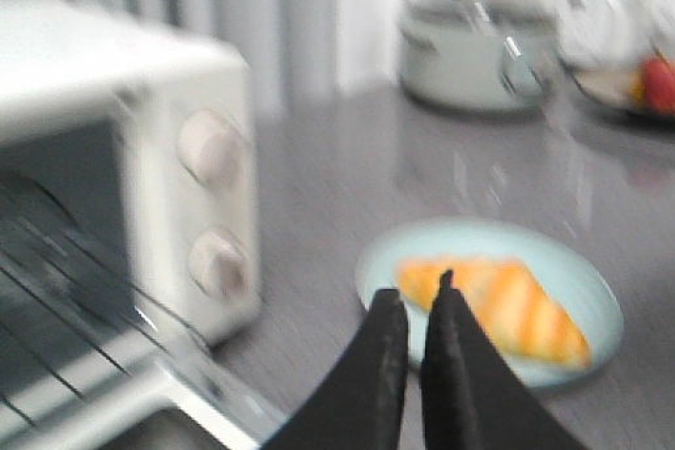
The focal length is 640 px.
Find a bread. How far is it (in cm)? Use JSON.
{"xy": [525, 322], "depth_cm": 45.3}
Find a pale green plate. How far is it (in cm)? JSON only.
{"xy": [563, 272], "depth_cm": 55.2}
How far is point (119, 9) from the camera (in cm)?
68.7
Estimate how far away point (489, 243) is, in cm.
57.4
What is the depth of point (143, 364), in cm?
37.0
